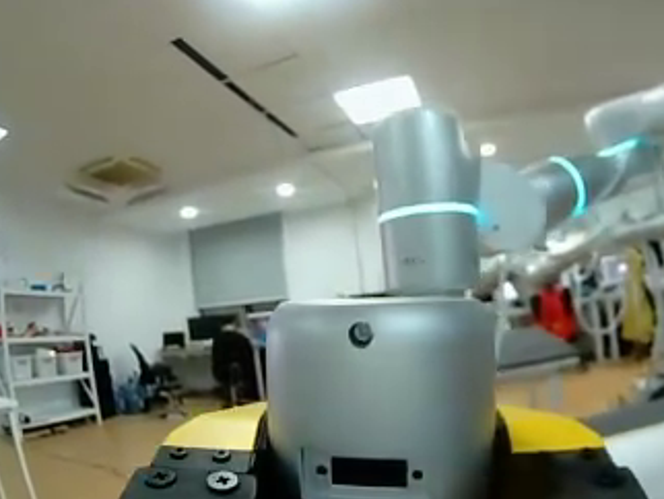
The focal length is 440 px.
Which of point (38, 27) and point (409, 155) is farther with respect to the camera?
point (38, 27)

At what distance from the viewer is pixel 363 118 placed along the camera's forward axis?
3559mm

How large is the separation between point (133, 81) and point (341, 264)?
10.569ft

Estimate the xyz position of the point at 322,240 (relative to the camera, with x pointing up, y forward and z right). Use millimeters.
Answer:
(109, 5257, -112)

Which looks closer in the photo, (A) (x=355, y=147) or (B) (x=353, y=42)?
(B) (x=353, y=42)

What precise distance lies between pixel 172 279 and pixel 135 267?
2.067ft

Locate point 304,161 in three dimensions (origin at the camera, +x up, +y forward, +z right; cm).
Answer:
(87.0, 431.7, -28.7)

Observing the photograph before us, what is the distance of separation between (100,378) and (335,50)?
431.2cm

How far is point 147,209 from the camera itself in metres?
5.004

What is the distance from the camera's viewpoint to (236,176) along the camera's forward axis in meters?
4.589

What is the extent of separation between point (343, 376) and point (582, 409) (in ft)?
10.651

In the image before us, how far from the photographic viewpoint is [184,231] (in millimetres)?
6128

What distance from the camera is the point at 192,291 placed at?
582.2 centimetres

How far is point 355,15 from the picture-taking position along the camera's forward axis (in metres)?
2.253

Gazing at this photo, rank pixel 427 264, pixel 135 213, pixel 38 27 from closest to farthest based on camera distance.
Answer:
pixel 427 264 < pixel 38 27 < pixel 135 213

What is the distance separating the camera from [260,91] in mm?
2996

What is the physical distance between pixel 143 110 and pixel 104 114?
32.2 centimetres

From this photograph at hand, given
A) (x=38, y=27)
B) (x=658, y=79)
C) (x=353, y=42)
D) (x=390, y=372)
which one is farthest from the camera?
(x=658, y=79)

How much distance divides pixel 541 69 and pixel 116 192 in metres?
4.397

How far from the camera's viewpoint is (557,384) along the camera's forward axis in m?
1.435

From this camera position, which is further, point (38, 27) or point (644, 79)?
point (644, 79)

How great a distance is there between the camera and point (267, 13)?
2.156m

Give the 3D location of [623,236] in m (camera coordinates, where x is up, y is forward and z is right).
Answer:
(0.044, 1.656, 1.305)
